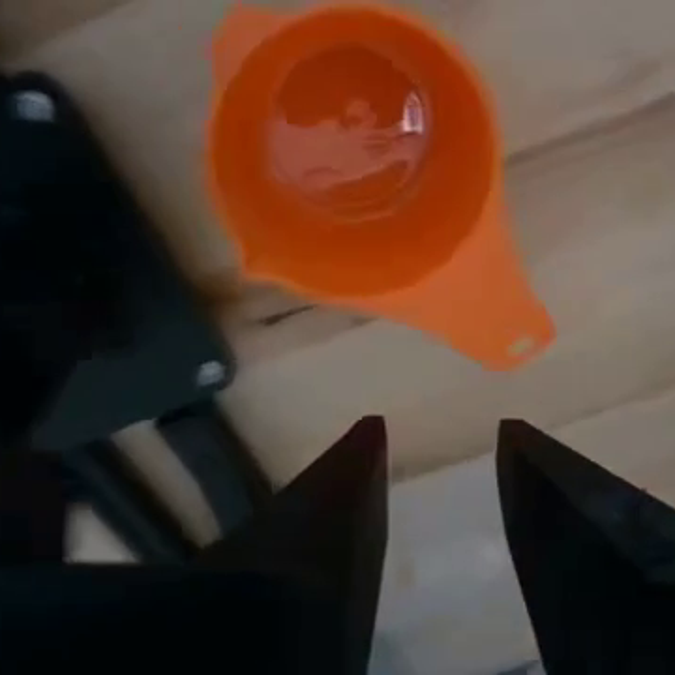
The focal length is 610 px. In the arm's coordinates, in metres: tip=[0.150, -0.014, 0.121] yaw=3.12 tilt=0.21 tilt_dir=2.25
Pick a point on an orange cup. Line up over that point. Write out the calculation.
Orange cup: at (351, 152)
Going straight down, the gripper lands at: (387, 256)
Error right in the picture ≈ -0.009 m
Error up in the picture ≈ 0.026 m
Picture right, in the arm's axes = (cos(yaw), sin(yaw)) = (cos(3.12), sin(3.12)) = (-1.000, 0.022)
Picture up, in the arm's axes = (-sin(yaw), cos(yaw)) = (-0.022, -1.000)
Move = error right × picture right + error up × picture up = -0.009 × (-1.000, 0.022) + 0.026 × (-0.022, -1.000) = (0.008, -0.026) m
Target = tip + move = (0.150, -0.014) + (0.008, -0.026) = (0.158, -0.040) m
Length of the move = √(0.008² + (-0.026)²) = 0.027 m
Lined up before moving (within 0.02 m)? 0.027 ≥ 0.02, so no
